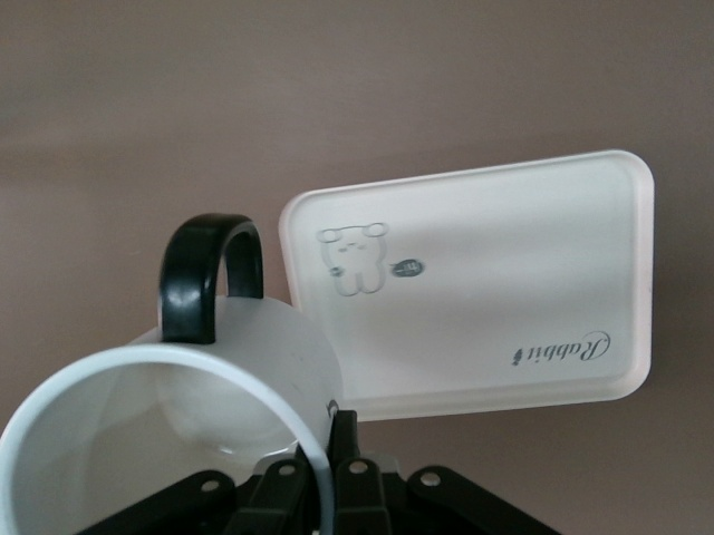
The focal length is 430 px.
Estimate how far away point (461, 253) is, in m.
0.37
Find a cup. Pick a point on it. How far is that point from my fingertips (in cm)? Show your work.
Where the fingertips would meet: pixel (333, 435), depth ≈ 16.4 cm
Cup: pixel (229, 400), depth ≈ 20.0 cm
Ahead = object depth - fingertip depth = 20.0 - 16.4 = 3.6 cm
Right of the fingertips ≈ -5.1 cm
Down from the fingertips ≈ -0.2 cm
Total distance = √(ahead² + right² + down²) = √(3.6² + (-5.1)² + (-0.2)²) = 6.2 cm
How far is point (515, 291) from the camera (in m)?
0.38
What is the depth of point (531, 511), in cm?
43.0
